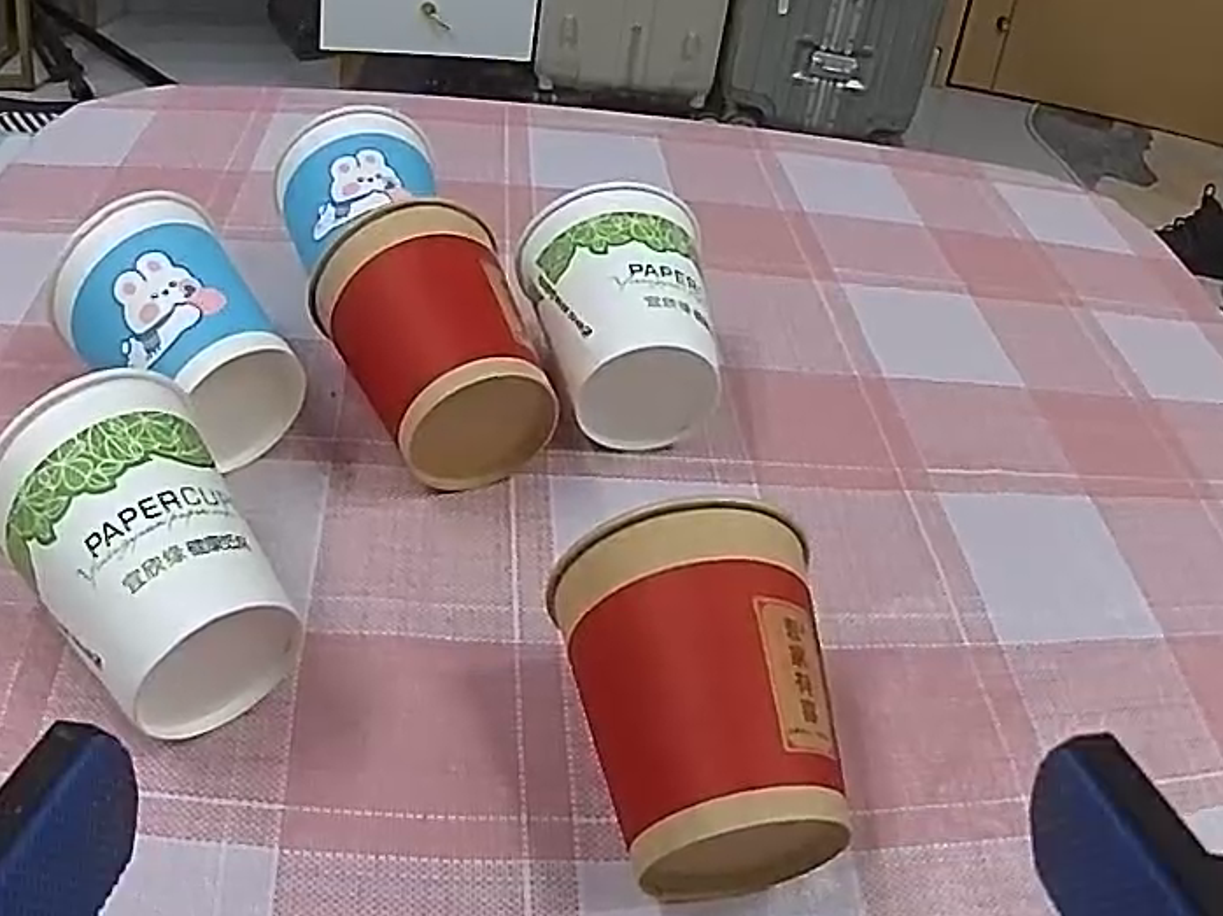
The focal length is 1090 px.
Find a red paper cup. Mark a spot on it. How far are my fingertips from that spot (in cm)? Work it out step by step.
Where the fingertips would meet: at (579, 716), depth ≈ 13.1 cm
Red paper cup: at (682, 606), depth ≈ 25.6 cm
Forward = object depth − fingertip depth = 25.6 − 13.1 = 12.5 cm
Right of the fingertips ≈ 2.4 cm
Down from the fingertips ≈ 0.6 cm
Total distance = √(forward² + right² + down²) = √(12.5² + 2.4² + 0.6²) = 12.7 cm
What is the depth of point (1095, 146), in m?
2.193
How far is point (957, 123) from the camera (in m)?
2.127
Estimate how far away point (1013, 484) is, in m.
0.412
